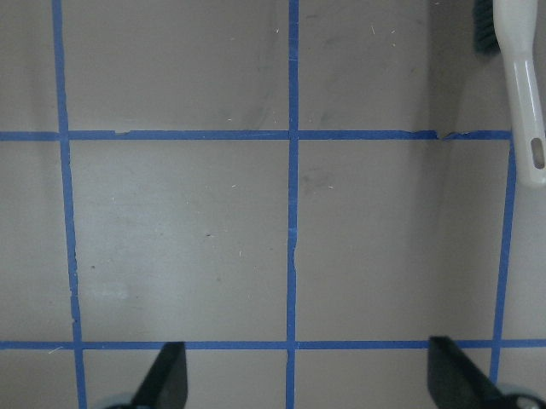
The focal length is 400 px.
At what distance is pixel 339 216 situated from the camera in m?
0.43

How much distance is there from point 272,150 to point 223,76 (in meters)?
0.09

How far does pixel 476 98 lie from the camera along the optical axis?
416mm

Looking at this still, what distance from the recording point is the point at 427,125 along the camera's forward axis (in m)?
0.42

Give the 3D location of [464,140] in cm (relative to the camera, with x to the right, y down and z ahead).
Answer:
(20.3, -7.0, 42.3)

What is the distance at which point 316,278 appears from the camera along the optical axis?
0.44m

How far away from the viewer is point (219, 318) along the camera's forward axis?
451 mm

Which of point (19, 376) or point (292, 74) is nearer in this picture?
point (292, 74)

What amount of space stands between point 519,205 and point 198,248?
0.36m

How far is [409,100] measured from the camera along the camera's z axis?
0.42m

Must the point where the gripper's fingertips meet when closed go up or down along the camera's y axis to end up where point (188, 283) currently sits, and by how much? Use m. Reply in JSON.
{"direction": "down", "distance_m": 0.029}

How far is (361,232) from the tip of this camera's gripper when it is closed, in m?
0.29

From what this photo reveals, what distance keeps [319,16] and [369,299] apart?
0.31 metres

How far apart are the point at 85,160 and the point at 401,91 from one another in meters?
0.34

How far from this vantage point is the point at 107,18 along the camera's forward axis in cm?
40.1

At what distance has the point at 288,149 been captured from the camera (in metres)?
0.42

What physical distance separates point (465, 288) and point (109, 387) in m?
0.43

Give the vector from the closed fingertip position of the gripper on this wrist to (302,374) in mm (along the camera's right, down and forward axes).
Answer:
(21, 139, 301)

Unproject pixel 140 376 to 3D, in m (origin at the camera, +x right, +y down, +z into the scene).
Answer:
(-0.156, 0.199, 0.461)

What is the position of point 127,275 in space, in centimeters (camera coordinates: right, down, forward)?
(-16.4, 7.8, 44.3)

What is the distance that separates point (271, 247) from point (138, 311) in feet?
0.55

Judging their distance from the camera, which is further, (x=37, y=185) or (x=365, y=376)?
(x=365, y=376)

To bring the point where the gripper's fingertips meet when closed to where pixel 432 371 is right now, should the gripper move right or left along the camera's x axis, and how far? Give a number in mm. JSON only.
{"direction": "right", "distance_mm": 44}

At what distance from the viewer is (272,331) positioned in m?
0.45

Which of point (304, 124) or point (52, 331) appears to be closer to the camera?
point (304, 124)
